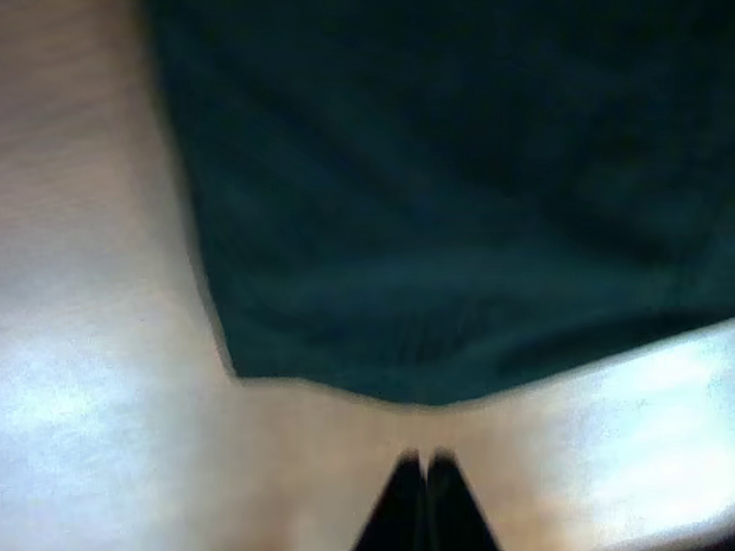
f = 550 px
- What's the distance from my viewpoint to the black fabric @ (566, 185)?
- Around 8.2 in.
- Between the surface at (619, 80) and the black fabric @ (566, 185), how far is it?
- Around 1.7 in.
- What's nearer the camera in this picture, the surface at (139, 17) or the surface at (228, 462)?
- The surface at (139, 17).
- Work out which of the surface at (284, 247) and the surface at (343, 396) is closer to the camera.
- The surface at (284, 247).
